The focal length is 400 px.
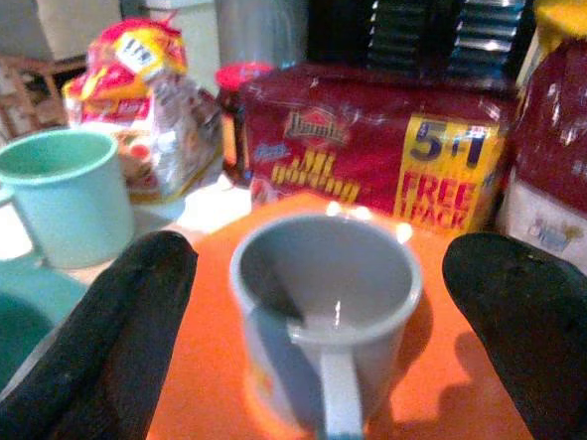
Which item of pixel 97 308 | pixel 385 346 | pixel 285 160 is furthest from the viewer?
pixel 285 160

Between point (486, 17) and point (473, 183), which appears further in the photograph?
point (486, 17)

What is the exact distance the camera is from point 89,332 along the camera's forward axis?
0.196 ft

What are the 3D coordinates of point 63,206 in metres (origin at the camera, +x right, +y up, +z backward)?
(-0.150, 0.009, -0.261)

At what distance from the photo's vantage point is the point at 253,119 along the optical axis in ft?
0.930

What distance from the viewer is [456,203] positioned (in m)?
0.237

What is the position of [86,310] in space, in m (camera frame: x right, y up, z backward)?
(-0.033, -0.014, -0.063)

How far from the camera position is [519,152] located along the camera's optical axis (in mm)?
203

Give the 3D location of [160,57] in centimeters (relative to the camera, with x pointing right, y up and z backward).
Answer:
(-11.0, 13.5, -33.4)

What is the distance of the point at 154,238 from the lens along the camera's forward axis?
3.39 inches

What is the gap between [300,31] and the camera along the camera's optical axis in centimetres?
37.4

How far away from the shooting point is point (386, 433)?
0.179 m

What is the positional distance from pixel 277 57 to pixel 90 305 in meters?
0.351

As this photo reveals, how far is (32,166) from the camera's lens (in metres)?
0.301

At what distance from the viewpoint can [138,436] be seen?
7.0cm

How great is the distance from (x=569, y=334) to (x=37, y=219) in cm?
28.9

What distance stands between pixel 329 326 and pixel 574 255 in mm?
127

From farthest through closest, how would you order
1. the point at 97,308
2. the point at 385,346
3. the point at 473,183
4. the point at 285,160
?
1. the point at 285,160
2. the point at 473,183
3. the point at 385,346
4. the point at 97,308

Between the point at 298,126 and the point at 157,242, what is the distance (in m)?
0.196

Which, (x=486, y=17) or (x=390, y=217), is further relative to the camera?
(x=486, y=17)

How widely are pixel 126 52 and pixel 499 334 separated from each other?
0.334 metres

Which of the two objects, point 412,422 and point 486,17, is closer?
point 412,422

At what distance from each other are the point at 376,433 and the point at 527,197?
0.438 feet
